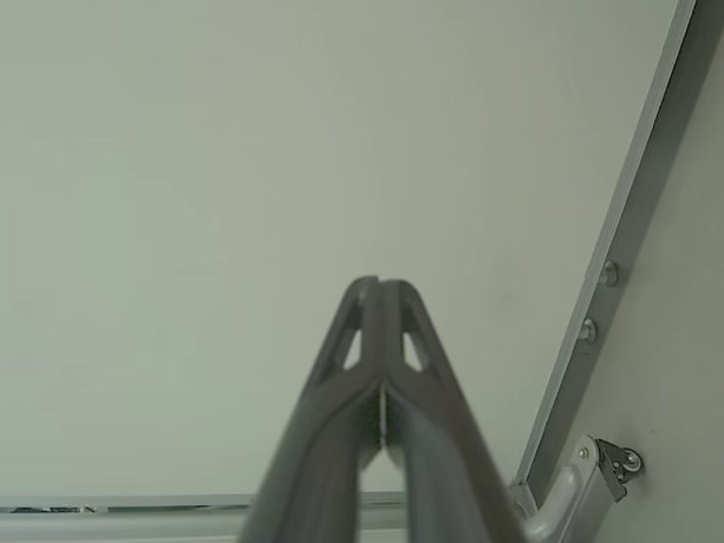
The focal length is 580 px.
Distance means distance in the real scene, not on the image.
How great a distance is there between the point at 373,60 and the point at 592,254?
1.274 feet

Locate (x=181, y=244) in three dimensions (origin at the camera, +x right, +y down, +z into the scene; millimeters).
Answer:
(-216, -31, 691)

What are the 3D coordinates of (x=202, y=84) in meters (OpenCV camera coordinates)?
(-0.168, -0.198, 0.602)

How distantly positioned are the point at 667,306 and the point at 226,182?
56.8 cm

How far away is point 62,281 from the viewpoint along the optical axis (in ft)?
2.271

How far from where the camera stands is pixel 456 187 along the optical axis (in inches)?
27.33

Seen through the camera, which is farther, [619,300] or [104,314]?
[619,300]

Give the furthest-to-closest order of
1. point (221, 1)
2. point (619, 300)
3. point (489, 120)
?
point (619, 300) > point (489, 120) > point (221, 1)

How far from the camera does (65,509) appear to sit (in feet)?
2.917

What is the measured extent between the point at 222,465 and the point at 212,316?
27.3cm

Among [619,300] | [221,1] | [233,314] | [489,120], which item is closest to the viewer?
[221,1]

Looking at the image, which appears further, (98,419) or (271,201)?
(98,419)

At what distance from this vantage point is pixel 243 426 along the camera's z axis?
849 millimetres

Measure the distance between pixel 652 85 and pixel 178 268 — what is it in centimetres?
60.0

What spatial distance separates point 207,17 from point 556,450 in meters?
0.842

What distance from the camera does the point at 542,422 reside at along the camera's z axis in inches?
36.02

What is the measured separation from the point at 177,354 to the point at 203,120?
321 mm

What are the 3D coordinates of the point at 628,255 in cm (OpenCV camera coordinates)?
(38.0, -2.2, 81.8)

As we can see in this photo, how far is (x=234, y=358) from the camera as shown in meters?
0.785

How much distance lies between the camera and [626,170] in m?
0.706

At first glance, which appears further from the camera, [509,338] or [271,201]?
[509,338]

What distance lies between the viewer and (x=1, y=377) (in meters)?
0.756

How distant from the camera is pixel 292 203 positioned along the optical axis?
681mm
